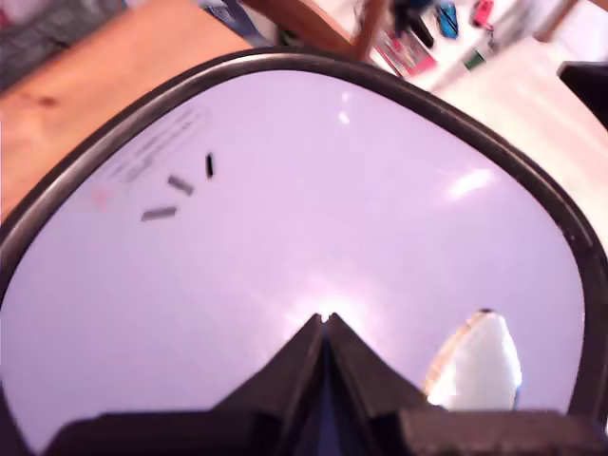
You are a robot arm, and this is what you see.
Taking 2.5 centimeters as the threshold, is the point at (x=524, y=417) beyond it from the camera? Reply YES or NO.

YES

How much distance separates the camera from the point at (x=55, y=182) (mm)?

172

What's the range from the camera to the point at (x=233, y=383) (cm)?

14.9

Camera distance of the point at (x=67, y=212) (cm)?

17.1

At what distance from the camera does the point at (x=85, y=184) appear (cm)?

17.6

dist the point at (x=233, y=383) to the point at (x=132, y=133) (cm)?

11.5

